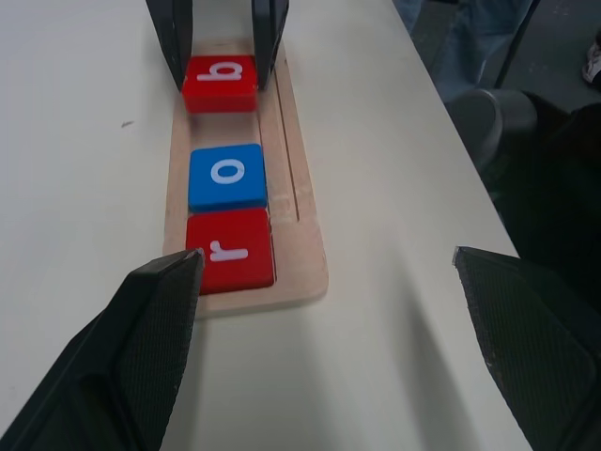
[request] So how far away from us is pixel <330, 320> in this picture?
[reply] Maybe 4.7 in.
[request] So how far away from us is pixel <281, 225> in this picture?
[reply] Maybe 5.3 in.
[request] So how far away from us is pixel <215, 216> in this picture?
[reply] Maybe 5.2 in.
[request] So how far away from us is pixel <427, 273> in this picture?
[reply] Maybe 5.1 in.
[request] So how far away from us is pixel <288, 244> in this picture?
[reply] Maybe 5.1 in.
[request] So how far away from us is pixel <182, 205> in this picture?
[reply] Maybe 5.5 in.
